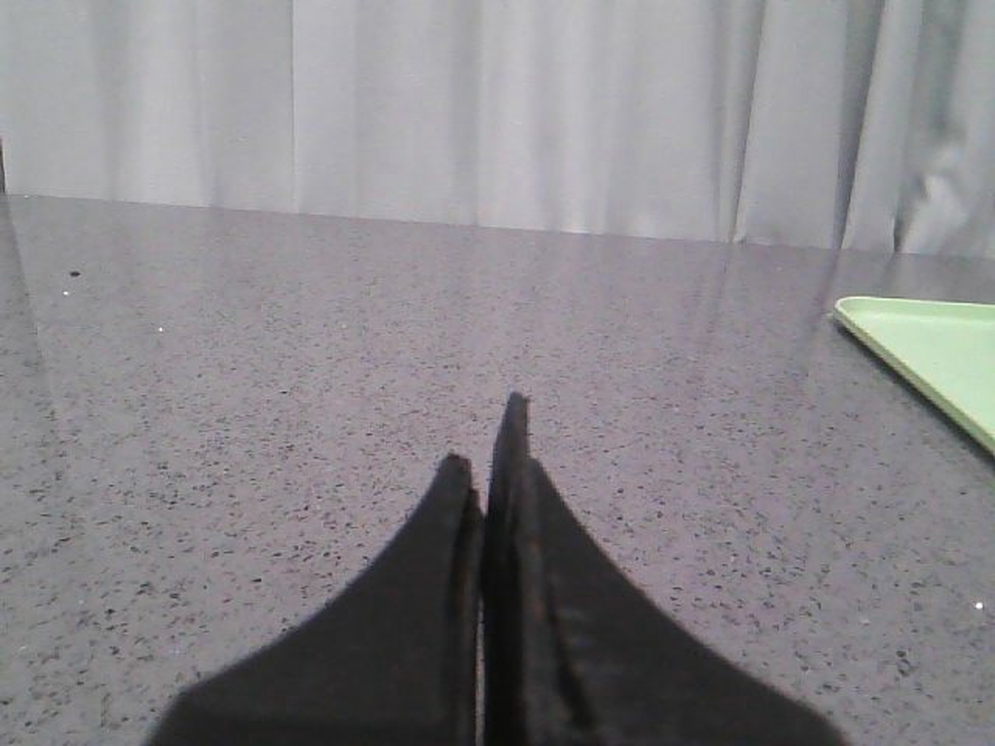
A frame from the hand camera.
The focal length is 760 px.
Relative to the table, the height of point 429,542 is 10.9cm.
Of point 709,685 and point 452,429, point 709,685 is higher.
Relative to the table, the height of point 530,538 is 11.1cm.
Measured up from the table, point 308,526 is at 0.0cm.
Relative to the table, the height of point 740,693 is 11.7cm.
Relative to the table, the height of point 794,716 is 11.8cm.
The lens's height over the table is 16.4cm.
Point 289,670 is 11.6cm above the table.
